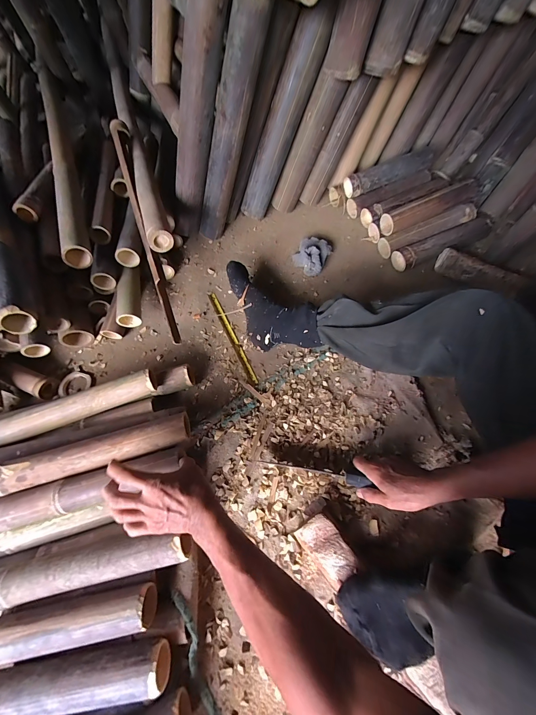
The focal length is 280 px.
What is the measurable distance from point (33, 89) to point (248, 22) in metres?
1.142

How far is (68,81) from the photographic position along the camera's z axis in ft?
3.436

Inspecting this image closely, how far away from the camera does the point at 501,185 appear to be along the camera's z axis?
77.5 cm

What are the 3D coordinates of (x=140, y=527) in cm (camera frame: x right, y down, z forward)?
(-19.0, 25.2, 42.0)

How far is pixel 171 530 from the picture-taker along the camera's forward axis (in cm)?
42.1

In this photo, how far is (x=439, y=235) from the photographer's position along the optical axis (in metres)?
0.746

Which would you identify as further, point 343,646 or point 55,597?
point 55,597

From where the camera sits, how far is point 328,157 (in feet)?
2.648

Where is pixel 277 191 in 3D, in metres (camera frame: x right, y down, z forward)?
(0.029, -0.491, 0.837)

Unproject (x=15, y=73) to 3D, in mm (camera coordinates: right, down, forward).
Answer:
(-1094, -1233, 1230)

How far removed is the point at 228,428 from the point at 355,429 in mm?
272

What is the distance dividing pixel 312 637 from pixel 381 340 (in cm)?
42.2

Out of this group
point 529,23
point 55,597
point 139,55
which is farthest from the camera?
point 139,55

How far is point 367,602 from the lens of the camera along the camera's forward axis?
1.361ft

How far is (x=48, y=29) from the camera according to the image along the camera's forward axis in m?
0.945

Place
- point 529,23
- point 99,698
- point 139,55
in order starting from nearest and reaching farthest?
point 99,698, point 529,23, point 139,55

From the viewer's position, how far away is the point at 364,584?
42.5cm

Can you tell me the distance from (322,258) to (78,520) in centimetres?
79.7

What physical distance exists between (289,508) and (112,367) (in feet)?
1.760

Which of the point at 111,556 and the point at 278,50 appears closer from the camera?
the point at 111,556

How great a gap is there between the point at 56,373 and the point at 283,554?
667 mm

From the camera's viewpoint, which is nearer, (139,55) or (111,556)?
(111,556)

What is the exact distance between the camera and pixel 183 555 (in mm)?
448
